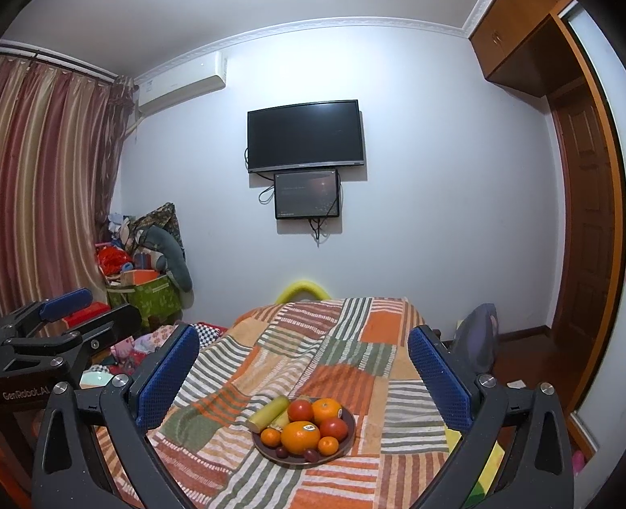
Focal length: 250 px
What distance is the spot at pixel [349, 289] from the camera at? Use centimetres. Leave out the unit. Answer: 159.5
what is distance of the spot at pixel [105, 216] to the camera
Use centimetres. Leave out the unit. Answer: 155.8
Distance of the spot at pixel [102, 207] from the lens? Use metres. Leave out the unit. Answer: 1.509
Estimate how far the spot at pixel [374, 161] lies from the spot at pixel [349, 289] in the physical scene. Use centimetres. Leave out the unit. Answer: 82.7
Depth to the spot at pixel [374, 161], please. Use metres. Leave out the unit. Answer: 1.451
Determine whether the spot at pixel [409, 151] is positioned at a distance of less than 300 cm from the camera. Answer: yep
